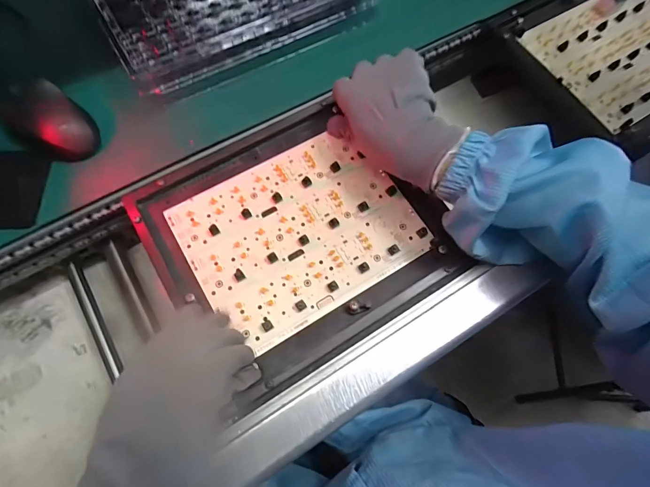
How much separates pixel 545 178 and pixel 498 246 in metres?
0.08

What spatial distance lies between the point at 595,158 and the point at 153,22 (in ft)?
1.36

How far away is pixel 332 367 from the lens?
31.5cm

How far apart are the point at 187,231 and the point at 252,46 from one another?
216 mm

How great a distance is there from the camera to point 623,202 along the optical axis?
0.25 meters

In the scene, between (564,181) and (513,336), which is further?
(513,336)

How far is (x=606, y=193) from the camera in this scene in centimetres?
24.5

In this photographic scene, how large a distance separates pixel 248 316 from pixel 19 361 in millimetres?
294

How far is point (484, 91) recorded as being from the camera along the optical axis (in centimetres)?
54.5

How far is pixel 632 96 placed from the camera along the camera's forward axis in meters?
0.41

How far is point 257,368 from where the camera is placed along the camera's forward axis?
31.4cm

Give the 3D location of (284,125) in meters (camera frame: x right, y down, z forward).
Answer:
(-0.044, -0.128, 0.395)

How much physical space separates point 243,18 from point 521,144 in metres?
0.31

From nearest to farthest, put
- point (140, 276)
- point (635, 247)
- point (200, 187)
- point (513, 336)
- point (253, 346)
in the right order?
point (635, 247)
point (253, 346)
point (200, 187)
point (140, 276)
point (513, 336)

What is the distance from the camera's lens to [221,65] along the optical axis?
1.280ft

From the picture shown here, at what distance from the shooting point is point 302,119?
0.40 metres

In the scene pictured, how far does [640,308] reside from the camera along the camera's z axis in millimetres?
248

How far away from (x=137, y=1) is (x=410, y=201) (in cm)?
34.9

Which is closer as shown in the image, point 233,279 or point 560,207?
point 560,207

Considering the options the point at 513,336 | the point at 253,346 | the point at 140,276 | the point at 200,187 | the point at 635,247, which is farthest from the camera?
the point at 513,336

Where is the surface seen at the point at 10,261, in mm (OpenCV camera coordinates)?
(-302, 17, 348)

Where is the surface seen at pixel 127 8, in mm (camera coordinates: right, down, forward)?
(-201, -240, 369)

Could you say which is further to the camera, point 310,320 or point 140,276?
point 140,276
